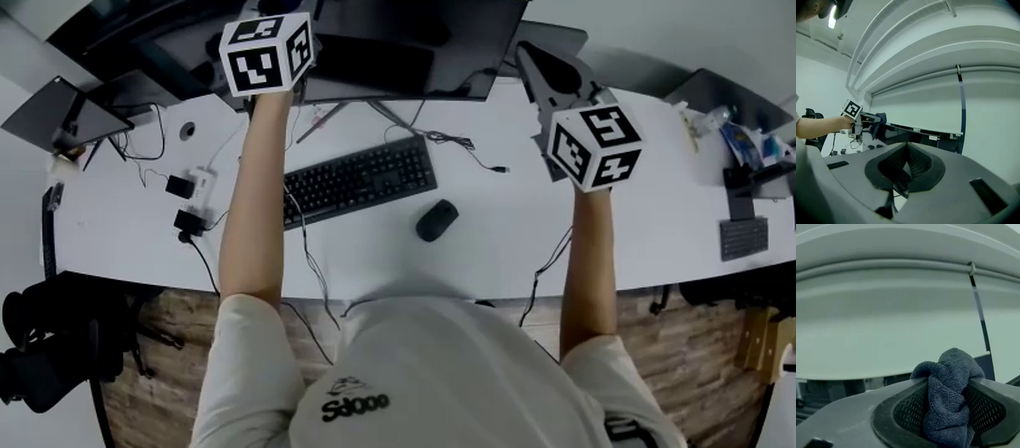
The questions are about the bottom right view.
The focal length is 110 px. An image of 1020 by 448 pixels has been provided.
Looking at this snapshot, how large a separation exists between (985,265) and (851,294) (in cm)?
89.6

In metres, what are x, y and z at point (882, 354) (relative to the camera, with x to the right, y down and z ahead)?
(-0.122, 0.087, 0.523)

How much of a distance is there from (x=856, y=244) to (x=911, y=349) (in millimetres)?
605

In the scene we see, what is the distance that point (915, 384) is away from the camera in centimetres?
9.6

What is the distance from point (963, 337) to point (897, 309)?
0.382 meters

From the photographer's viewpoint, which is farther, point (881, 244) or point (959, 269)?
point (959, 269)

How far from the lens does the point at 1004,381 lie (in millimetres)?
500

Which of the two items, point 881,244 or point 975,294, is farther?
point 975,294

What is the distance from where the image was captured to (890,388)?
94 mm

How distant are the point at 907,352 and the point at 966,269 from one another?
0.648 meters

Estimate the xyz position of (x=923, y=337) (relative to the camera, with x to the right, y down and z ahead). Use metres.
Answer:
(0.074, 0.009, 0.532)

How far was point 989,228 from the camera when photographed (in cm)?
36.9

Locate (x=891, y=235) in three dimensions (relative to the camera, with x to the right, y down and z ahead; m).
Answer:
(-0.118, -0.472, 0.412)

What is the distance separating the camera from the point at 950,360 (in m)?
0.105

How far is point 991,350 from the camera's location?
0.524 m

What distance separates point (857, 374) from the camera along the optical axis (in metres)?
0.512

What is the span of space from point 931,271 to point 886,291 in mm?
290

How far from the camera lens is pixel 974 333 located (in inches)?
21.11

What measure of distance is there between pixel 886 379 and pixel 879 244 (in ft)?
2.165

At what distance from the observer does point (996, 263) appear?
49.9cm
